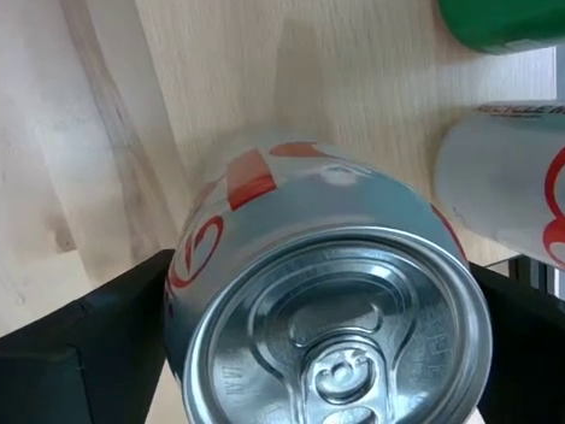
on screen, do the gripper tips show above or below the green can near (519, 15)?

below

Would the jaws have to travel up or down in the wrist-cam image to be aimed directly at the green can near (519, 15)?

up

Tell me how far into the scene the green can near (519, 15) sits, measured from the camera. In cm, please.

14 centimeters

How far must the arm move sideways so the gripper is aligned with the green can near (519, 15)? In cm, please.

8 centimeters to the right

